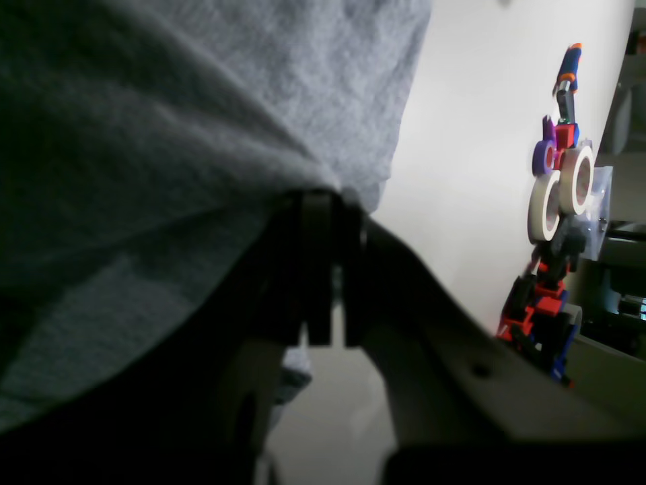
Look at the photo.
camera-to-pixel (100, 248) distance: 0.130 m
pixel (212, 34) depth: 0.170 m
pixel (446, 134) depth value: 0.345 m
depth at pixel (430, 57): 0.304 m
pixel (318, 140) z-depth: 0.225 m
